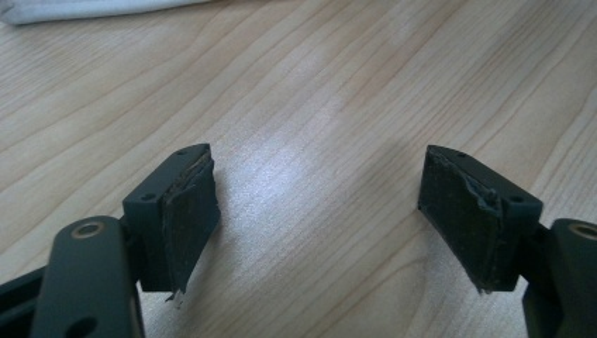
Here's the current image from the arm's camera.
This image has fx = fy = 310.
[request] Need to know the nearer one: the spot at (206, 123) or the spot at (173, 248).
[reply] From the camera's viewpoint, the closer of the spot at (206, 123) and the spot at (173, 248) is the spot at (173, 248).
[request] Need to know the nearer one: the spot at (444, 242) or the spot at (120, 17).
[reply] From the camera's viewpoint, the closer of the spot at (444, 242) and the spot at (120, 17) is the spot at (444, 242).
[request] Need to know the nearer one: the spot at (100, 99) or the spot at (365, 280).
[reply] From the camera's viewpoint, the closer of the spot at (100, 99) and the spot at (365, 280) is the spot at (365, 280).
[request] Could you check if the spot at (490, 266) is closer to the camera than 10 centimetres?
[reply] yes
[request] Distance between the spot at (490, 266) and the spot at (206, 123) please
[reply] In the real scene, the spot at (490, 266) and the spot at (206, 123) are separated by 10.2 centimetres, point to point.
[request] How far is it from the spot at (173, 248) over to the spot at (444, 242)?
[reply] From the spot at (173, 248) to the spot at (444, 242) it is 8.7 centimetres.
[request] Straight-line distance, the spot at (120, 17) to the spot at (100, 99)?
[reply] The real-world distance between the spot at (120, 17) and the spot at (100, 99) is approximately 4.2 centimetres.
